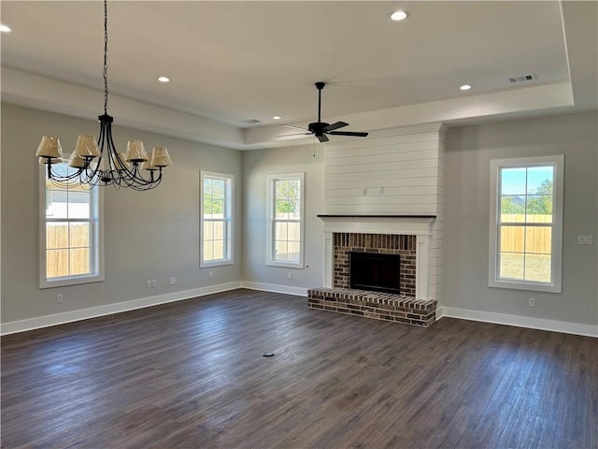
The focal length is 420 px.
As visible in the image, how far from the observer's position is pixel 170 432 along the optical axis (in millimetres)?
2898

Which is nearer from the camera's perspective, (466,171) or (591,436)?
(591,436)

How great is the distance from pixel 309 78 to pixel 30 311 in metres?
4.66

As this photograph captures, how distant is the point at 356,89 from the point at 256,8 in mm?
2360

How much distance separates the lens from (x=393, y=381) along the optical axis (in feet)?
12.7

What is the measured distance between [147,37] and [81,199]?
10.3 feet

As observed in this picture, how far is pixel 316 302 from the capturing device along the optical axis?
6840 millimetres

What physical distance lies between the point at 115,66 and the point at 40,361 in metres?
3.21

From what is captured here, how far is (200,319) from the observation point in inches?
239

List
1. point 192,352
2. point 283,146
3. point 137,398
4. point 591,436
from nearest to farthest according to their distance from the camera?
1. point 591,436
2. point 137,398
3. point 192,352
4. point 283,146

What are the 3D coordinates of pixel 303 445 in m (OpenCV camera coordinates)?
(0.03, 1.46, 2.76)

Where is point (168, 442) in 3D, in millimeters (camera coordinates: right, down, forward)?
(-864, 1446, 2766)

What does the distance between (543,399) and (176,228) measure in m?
5.95

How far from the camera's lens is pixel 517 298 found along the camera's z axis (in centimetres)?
590

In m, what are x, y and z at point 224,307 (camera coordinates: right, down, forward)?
(-1.23, 1.37, 6.89)

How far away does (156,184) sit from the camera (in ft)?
22.5

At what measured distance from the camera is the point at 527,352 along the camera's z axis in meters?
4.73

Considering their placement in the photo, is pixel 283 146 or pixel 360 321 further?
pixel 283 146

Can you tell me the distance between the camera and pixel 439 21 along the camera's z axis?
3.45 meters

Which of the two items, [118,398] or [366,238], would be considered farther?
[366,238]

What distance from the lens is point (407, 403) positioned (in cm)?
340

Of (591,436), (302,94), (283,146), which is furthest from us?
(283,146)

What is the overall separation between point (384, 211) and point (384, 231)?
0.32 m
